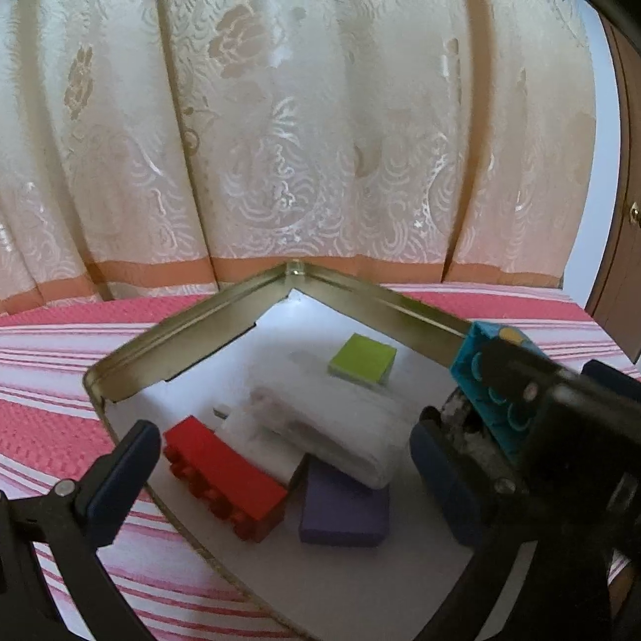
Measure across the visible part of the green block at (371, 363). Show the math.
True size ≈ 3.4 cm
Edges: (338, 351), (390, 371)
Apparent size = √((390 - 338)² + (371 - 351)²) = 56 px
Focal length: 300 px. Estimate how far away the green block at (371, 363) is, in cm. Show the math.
Depth = focal length · true size / apparent size = 300 · 3.4 / 56 = 18.2 cm
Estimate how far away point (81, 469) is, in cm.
15.0
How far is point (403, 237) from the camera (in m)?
0.300
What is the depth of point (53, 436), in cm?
16.7
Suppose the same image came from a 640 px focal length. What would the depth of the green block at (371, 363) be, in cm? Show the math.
Depth = focal length · true size / apparent size = 640 · 3.4 / 56 = 38.9 cm
